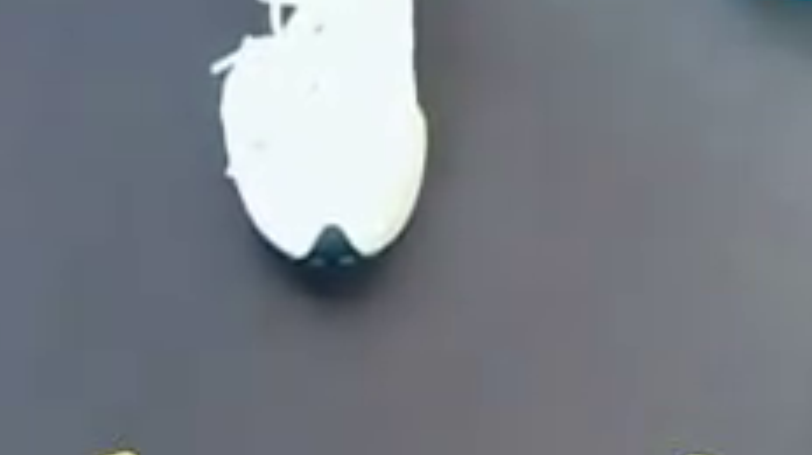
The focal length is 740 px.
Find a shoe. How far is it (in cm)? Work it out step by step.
Location: (323, 61)
Endpoints: (240, 43), (414, 27)
Apparent size = sqrt((414 - 240)^2 + (43 - 27)^2) = 175 px
Physical size: about 9.1 cm
Depth = focal length * physical size / apparent size = 740 * 9.1 / 175 = 38.5 cm
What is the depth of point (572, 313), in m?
0.394
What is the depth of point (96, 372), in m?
0.354
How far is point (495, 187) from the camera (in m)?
0.422
